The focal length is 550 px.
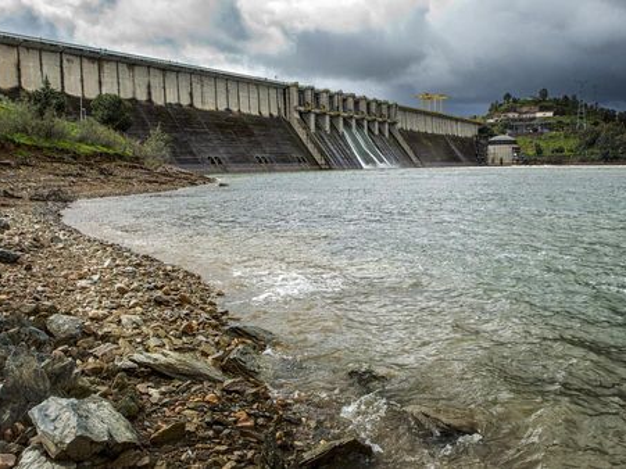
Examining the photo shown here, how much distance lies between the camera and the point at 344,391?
582 centimetres

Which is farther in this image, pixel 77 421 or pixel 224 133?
pixel 224 133

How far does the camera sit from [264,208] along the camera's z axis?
26852 millimetres

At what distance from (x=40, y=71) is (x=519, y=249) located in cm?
6606

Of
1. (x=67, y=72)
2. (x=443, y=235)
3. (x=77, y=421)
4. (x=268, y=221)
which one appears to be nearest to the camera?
(x=77, y=421)

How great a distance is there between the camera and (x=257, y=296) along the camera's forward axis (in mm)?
9829

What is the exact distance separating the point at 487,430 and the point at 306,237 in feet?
41.2

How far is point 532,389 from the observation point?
590 cm

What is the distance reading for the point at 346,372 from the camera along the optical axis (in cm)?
635

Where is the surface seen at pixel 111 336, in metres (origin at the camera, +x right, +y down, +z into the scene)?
(-2.35, 1.19, 6.30)

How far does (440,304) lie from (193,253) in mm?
7191

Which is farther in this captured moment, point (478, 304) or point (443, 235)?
point (443, 235)

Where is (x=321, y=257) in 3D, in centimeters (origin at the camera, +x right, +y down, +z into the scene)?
(21, 58, 1385)

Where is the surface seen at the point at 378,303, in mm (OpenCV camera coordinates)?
(1121, 1186, 9485)

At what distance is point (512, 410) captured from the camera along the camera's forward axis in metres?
5.44

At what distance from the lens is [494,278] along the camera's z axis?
37.5ft

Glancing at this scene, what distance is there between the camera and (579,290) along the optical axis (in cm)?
1030

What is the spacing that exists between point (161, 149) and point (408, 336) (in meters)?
56.2

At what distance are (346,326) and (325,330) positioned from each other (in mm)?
382

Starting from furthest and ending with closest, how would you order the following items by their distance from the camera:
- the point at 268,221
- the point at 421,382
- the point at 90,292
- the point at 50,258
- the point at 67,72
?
the point at 67,72 → the point at 268,221 → the point at 50,258 → the point at 90,292 → the point at 421,382

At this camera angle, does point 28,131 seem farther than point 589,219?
Yes

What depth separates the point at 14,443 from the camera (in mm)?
3518

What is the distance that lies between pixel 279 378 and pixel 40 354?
2545mm
